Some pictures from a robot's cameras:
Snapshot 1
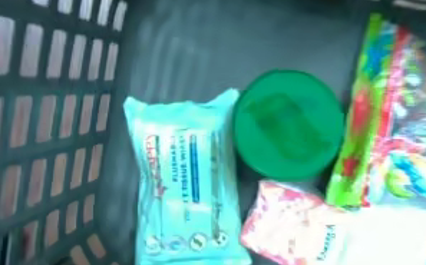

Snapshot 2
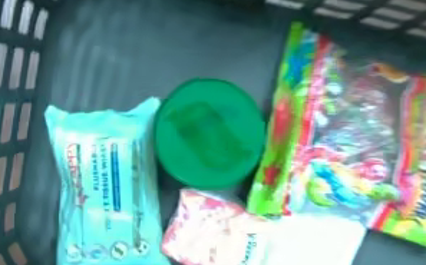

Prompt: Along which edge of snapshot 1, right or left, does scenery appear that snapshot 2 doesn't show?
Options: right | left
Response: left

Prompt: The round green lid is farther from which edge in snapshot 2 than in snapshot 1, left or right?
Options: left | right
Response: right

